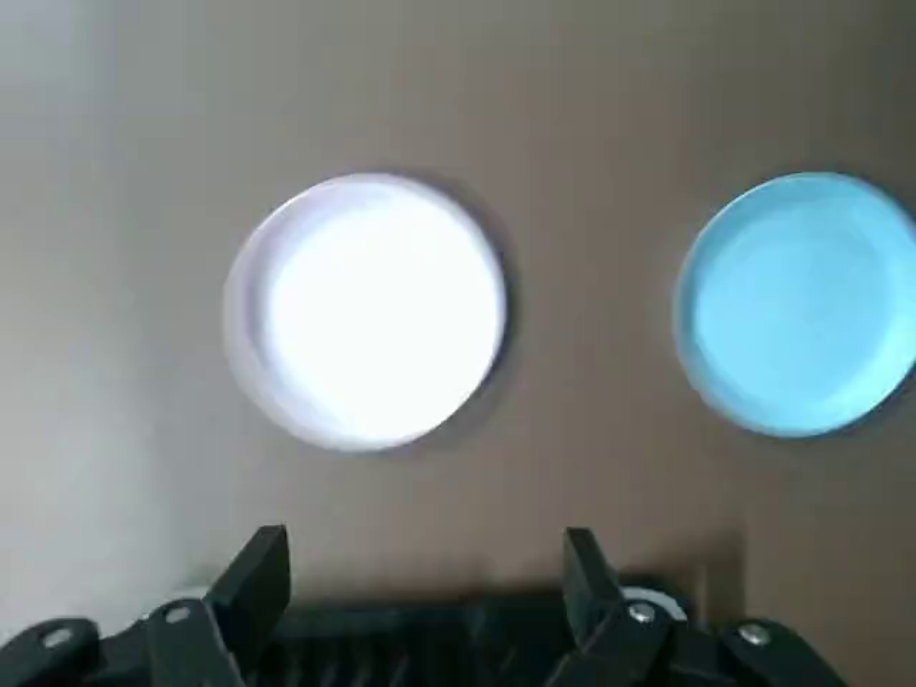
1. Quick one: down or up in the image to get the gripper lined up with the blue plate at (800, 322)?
up
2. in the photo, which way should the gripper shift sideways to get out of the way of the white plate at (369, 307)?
right
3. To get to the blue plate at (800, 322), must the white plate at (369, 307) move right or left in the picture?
right
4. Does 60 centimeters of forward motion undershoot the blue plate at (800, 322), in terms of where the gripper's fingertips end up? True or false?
false
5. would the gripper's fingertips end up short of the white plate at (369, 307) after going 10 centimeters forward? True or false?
true
